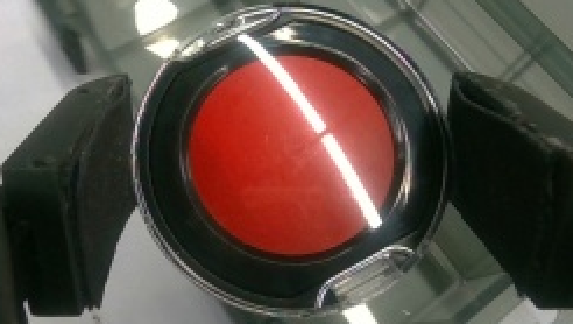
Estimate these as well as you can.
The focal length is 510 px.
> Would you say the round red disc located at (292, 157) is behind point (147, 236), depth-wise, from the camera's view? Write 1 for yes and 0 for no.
0
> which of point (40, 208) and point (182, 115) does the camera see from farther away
point (182, 115)
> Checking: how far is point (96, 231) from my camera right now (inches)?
2.9 inches
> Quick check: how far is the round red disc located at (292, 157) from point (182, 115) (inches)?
0.8 inches
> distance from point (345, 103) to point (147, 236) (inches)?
4.3 inches
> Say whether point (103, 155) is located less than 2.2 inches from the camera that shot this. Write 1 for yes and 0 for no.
0
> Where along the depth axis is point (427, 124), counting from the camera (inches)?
3.6 inches
